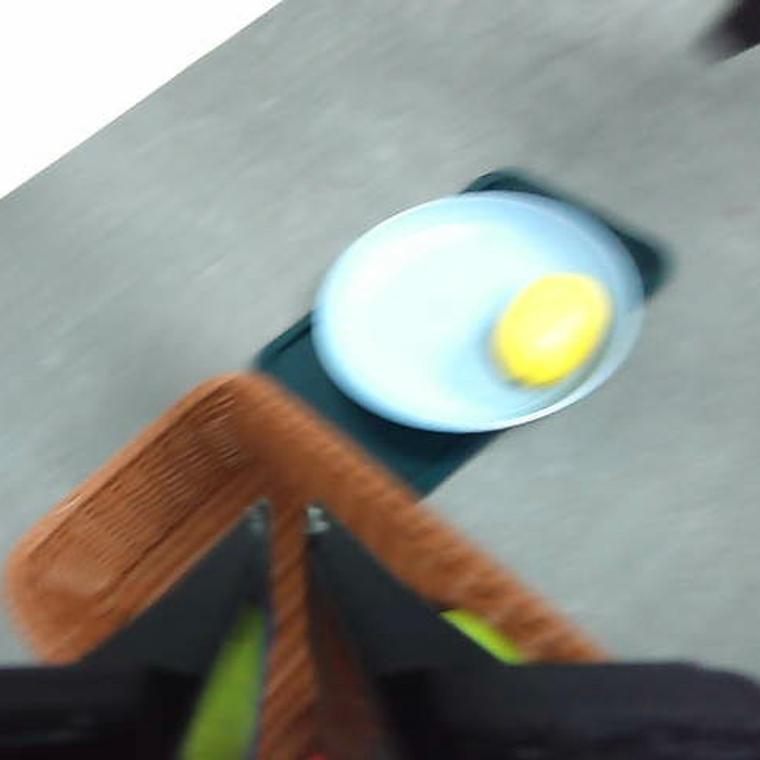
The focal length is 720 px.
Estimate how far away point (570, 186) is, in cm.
56.0
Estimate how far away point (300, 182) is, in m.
0.64
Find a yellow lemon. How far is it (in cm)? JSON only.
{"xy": [551, 328], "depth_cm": 43.8}
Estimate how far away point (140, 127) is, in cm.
74.5
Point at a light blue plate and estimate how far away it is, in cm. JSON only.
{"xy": [414, 296], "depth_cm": 53.2}
